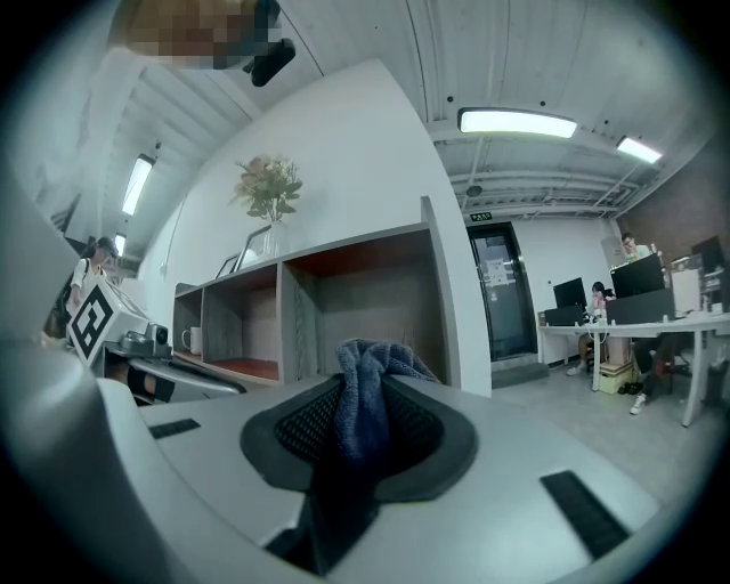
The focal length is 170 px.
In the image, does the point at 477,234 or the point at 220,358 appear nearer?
the point at 220,358

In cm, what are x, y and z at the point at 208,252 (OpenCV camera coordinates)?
(-75.3, -16.6, 64.8)

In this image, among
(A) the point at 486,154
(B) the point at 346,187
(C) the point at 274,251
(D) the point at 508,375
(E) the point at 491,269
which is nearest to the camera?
(C) the point at 274,251

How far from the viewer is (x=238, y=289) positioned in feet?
1.41

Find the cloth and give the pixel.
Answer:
(367, 382)

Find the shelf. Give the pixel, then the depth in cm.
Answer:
[342,302], 37.8 cm

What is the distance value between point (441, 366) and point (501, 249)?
3.48 meters

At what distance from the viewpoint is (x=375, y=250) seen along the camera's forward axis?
10.98 inches

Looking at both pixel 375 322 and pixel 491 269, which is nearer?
pixel 375 322

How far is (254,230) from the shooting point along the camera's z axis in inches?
21.29

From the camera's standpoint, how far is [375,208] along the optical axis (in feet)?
1.33

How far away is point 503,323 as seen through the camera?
2.50m

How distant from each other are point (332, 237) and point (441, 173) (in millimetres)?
326

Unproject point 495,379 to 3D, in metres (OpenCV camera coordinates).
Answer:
(2.060, 1.459, 2.169)

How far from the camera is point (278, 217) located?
15.97 inches

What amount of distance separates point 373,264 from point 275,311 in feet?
1.00

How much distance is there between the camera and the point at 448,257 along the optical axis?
32.9cm

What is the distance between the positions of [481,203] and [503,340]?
7.815 ft

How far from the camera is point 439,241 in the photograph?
0.21 m
